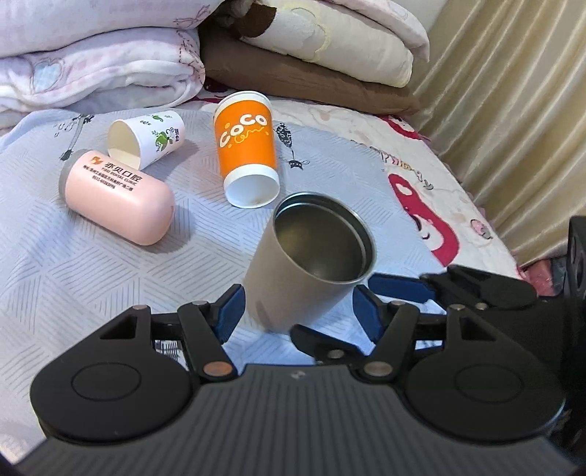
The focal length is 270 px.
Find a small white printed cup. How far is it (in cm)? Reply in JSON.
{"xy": [139, 141], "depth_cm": 23.4}
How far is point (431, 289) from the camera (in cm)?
17.5
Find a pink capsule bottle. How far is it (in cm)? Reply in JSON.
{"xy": [114, 195], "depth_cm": 19.0}
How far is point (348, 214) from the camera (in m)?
0.198
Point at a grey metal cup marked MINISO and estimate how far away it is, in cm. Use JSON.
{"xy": [316, 248], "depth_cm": 19.4}
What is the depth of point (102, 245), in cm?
21.1
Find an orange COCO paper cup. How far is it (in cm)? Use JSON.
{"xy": [243, 121], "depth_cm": 29.7}
